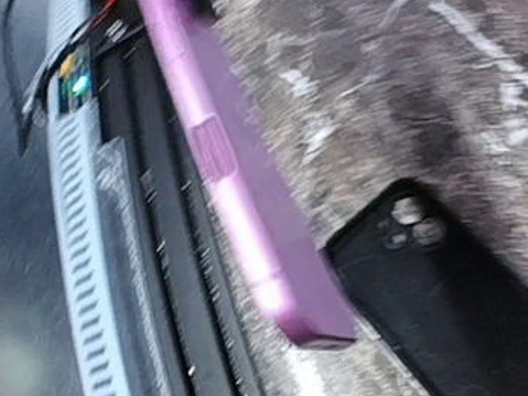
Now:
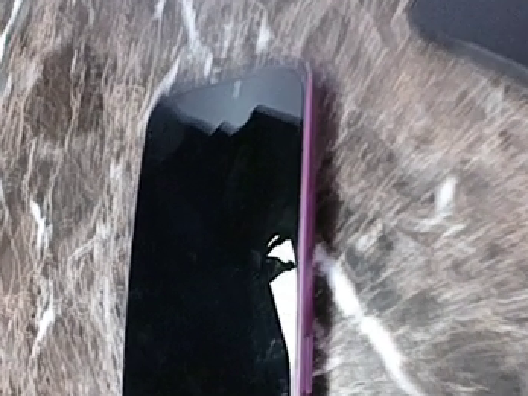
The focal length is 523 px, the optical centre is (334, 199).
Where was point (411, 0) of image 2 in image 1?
out of view
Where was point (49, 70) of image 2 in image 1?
out of view
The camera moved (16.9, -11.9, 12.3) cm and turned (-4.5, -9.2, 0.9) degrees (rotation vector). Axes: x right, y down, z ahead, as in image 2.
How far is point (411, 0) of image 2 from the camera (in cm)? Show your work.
Match in image 1: out of view, so can't triangulate
Estimated depth ≈ 16.6 cm
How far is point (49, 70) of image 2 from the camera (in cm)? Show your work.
Match in image 1: out of view, so can't triangulate
Estimated depth ≈ 25.3 cm
